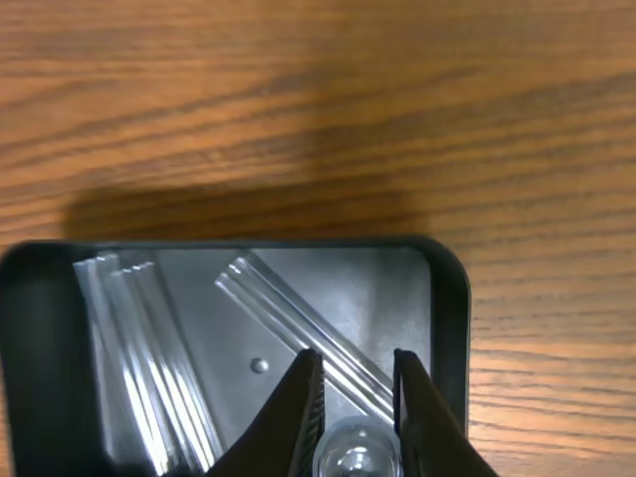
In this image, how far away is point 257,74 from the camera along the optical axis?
7.86 inches

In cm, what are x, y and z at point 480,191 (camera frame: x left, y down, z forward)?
(-7.2, -2.1, 18.7)

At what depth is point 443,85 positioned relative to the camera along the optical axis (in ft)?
0.609

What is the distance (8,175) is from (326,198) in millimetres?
158

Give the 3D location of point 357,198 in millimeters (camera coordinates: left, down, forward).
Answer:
(-18, -18, 196)

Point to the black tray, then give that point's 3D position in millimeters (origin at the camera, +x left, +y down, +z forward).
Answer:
(452, 346), at (-57, 45, 178)

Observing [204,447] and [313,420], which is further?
[204,447]

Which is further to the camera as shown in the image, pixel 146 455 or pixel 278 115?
pixel 146 455

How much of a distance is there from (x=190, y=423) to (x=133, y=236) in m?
0.095

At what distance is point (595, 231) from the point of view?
18.1 cm

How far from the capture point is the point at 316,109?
195mm

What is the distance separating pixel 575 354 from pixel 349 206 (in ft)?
0.405

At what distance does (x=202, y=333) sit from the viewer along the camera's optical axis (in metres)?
0.213

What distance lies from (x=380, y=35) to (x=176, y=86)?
0.314 feet

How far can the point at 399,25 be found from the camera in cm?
18.7

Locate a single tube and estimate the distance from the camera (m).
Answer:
(289, 325), 0.206 m

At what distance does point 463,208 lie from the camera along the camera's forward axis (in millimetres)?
189

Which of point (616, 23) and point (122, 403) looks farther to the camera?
point (122, 403)

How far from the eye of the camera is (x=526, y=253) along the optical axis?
18.6 centimetres
